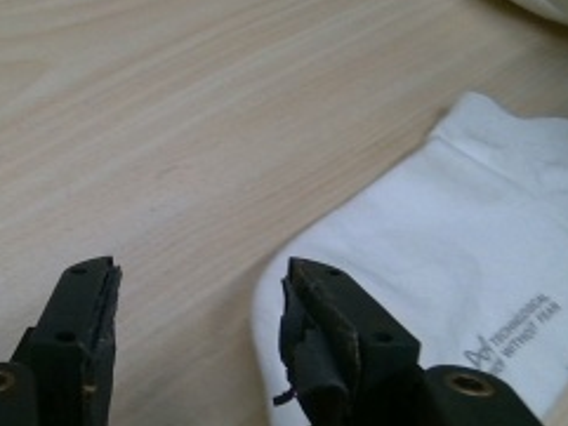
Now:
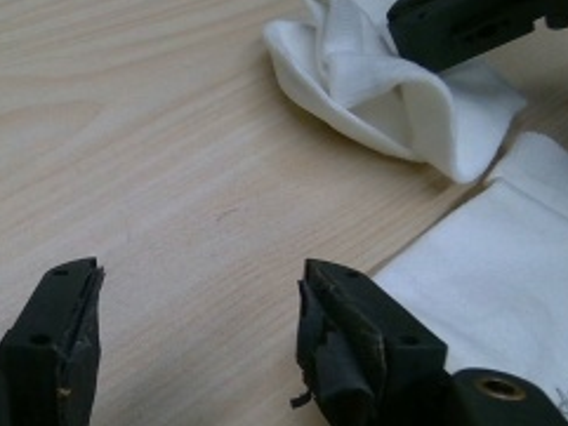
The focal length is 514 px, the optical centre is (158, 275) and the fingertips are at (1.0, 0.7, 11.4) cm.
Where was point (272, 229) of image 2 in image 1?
[212, 186]
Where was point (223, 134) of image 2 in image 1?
[168, 95]
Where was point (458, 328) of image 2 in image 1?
[385, 278]
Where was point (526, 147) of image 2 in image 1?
[466, 107]
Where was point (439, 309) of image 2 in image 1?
[368, 260]
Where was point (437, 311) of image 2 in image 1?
[365, 262]
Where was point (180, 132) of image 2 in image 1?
[124, 93]
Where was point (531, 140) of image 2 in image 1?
[471, 100]
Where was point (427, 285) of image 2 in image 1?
[359, 239]
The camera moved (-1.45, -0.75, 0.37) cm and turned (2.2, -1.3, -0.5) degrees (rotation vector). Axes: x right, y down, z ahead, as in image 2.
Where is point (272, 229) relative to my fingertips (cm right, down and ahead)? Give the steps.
In image 1: (212, 186)
Lens distortion: small
Without the rotation = (212, 186) rotated by (-2.2, 1.3, 0.5) degrees = (224, 207)
Parallax in x = 224 - 272 = -48 px
Pixels from centre = 224 - 158 = 66 px
Depth = (focal length × move right - pixels from centre × move ahead) / parallax = (514 × (-1.45) - 66 × 0.37) / (-48) = (-745.3 - 24.42) / (-48) = -769.72 / (-48) = 16.0 cm
Right of the camera = (x - centre x) × depth / focal length = (272 - 158) × 16.0 / 514 = 3.5 cm
Down from the camera = (y - centre y) × depth / focal length = (229 - 275) × 16.0 / 514 = -1.4 cm
Offset = (right, down, depth) - fingertips = (3.5, -1.4, 16.0) - (1.0, 0.7, 11.4) = (2.5, -2.1, 4.6) cm
Between the fingers? no
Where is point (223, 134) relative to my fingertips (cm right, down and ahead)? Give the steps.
In image 1: (168, 95)
Lens distortion: small
Without the rotation = (168, 95) rotated by (-2.2, 1.3, 0.5) degrees = (181, 117)
Parallax in x = 181 - 223 = -42 px
Pixels from centre = 181 - 158 = 23 px
Depth = (focal length × move right - pixels from centre × move ahead) / parallax = (514 × (-1.45) - 23 × 0.37) / (-42) = (-745.3 - 8.51) / (-42) = -753.81 / (-42) = 17.9 cm
Right of the camera = (x - centre x) × depth / focal length = (223 - 158) × 17.9 / 514 = 2.3 cm
Down from the camera = (y - centre y) × depth / focal length = (134 - 275) × 17.9 / 514 = -4.9 cm
Offset = (right, down, depth) - fingertips = (2.3, -4.9, 17.9) - (1.0, 0.7, 11.4) = (1.3, -5.6, 6.5) cm
Between the fingers? no
